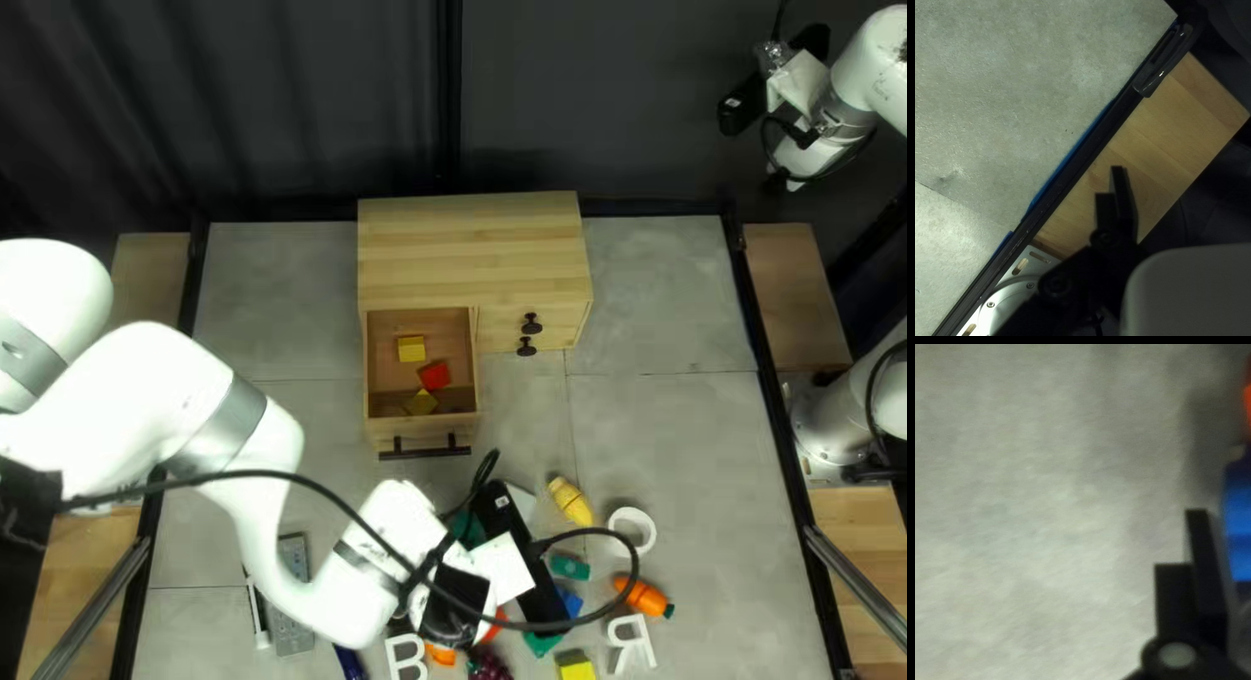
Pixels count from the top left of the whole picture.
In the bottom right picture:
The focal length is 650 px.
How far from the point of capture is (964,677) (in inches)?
11.40

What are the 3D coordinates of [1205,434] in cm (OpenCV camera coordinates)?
(4.1, -2.6, 21.4)

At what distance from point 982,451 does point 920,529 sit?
44mm

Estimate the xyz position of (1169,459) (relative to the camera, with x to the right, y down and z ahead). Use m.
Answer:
(0.030, -0.018, 0.221)

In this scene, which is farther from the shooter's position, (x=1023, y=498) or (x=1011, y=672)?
(x=1011, y=672)

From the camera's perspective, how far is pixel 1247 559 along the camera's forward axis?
191 millimetres

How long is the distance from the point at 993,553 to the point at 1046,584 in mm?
23

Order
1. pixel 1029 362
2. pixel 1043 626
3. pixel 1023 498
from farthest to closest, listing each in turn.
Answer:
pixel 1043 626 → pixel 1023 498 → pixel 1029 362

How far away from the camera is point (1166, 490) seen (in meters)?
0.227

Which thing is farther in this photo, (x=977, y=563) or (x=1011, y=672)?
(x=1011, y=672)

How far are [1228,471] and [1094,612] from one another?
0.315ft

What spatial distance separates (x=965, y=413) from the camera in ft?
0.762

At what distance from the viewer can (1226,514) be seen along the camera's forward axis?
186 mm

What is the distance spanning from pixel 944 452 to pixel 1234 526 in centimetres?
11.1

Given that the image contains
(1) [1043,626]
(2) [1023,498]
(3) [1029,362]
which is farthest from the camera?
(1) [1043,626]

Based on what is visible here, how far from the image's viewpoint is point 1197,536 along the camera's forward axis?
5.12 inches

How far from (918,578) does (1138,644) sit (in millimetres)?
93

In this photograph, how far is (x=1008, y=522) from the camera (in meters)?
0.248

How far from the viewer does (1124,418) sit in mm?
218

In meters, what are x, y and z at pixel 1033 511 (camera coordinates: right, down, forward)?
(-0.017, 0.000, 0.244)

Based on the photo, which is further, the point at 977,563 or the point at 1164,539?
the point at 977,563

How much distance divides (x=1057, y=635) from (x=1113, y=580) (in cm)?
3.7

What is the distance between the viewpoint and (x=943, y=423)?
0.775ft
